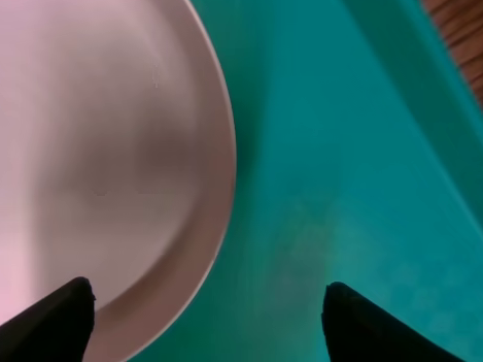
(1) How far does the white plate at (59, 166) sit from the gripper fingertips in meters? Format: JSON
Solution: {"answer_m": 0.081}
